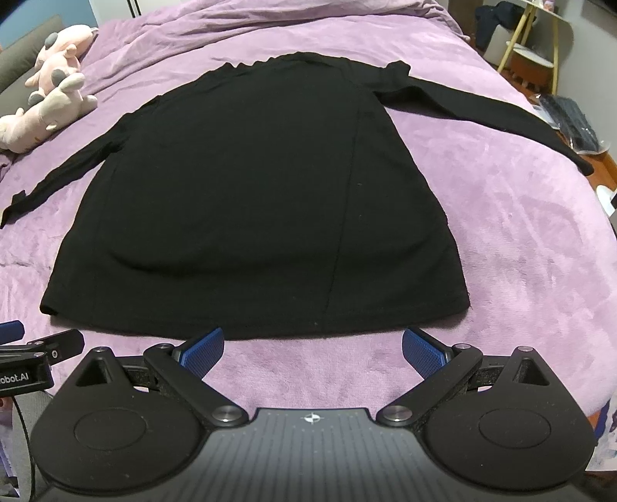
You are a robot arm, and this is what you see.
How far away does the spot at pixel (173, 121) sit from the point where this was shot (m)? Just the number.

0.39

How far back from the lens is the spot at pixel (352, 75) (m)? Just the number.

0.40

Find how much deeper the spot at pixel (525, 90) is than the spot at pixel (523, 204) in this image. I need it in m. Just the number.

1.11

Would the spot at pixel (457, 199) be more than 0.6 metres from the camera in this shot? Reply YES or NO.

NO

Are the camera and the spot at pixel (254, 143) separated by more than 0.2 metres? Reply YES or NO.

YES

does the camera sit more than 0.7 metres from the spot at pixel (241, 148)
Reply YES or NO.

NO

